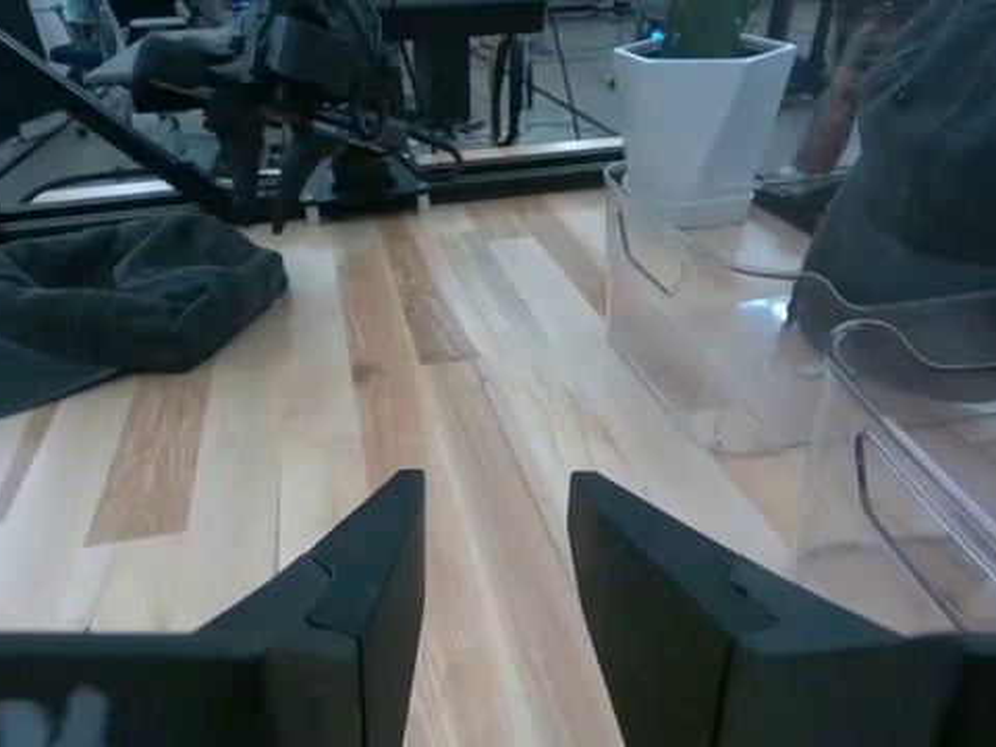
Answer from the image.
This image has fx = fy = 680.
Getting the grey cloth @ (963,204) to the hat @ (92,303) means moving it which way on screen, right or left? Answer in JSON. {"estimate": "left"}
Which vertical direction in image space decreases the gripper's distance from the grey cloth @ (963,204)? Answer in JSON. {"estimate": "up"}
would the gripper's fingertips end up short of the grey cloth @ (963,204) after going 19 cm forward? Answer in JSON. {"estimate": true}
